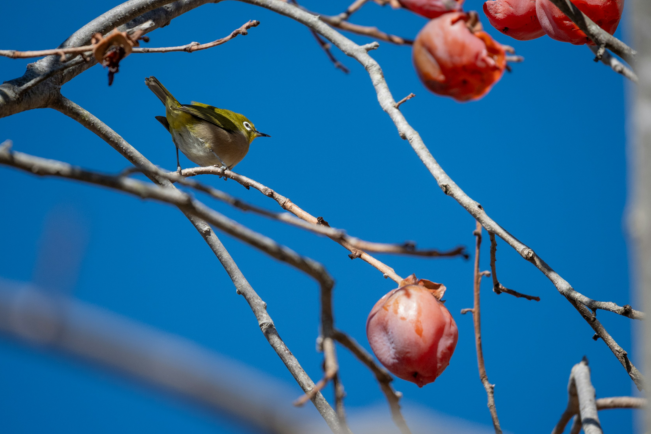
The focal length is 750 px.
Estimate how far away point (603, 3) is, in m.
0.552
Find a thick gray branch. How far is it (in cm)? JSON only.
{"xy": [441, 174], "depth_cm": 51.3}
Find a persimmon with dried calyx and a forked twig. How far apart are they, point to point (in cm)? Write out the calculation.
Persimmon with dried calyx: at (412, 331), depth: about 48.1 cm
Forked twig: at (307, 217), depth: about 52.7 cm
Difference across the image: about 10.0 cm
Depth difference = 52.7 - 48.1 = 4.6 cm
Straight-line distance = sqrt(difference across the image^2 + depth difference^2) = sqrt(10.0^2 + 4.6^2) = 11.0 cm
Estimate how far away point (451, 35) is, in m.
0.435
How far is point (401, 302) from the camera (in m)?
0.495
